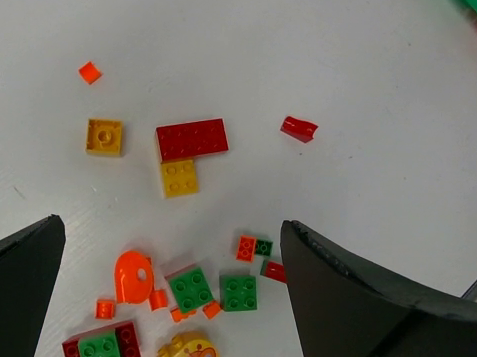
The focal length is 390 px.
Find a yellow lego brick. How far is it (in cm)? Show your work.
Position in the image: (102, 141)
Endpoints: (87, 135), (121, 139)
Span in the image = sqrt((121 - 87)^2 + (139 - 135)^2) = 34 px
True span: about 3.3 cm
Distance from the camera = focal length * true span / span in the image = 390 * 3.3 / 34 = 37.9 cm
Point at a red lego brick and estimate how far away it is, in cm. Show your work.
Position in the image: (193, 139)
Endpoints: (159, 145), (225, 134)
Span in the image = sqrt((225 - 159)^2 + (145 - 134)^2) = 67 px
True span: about 6.3 cm
Distance from the camera = focal length * true span / span in the image = 390 * 6.3 / 67 = 36.7 cm
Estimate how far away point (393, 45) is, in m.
0.457
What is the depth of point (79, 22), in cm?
40.2
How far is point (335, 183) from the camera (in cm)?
42.1
